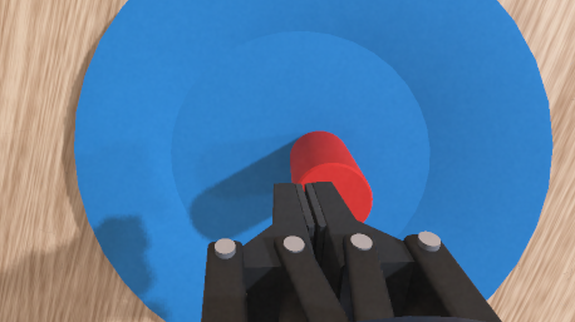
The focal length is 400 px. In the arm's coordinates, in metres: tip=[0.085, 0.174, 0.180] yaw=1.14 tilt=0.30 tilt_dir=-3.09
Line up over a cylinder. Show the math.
Cylinder: at (332, 166)
Where the gripper would land: (291, 135)
Gap right in the image ≈ 0.013 m
Gap up in the image ≈ 0.002 m
Image right, in the arm's axes = (cos(yaw), sin(yaw)) = (cos(1.14), sin(1.14)) = (0.418, 0.909)
Image up, in the arm's axes = (-sin(yaw), cos(yaw)) = (-0.909, 0.418)
Move = gap right × image right + gap up × image up = 0.013 × (0.418, 0.909) + 0.002 × (-0.909, 0.418) = (0.004, 0.013) m
Target = tip + move = (0.085, 0.174) + (0.004, 0.013) = (0.089, 0.187) m
Length of the move = √(0.004² + 0.013²) = 0.014 m
Lined up to begin with (within 0.02 m)? 0.014 < 0.02, so yes
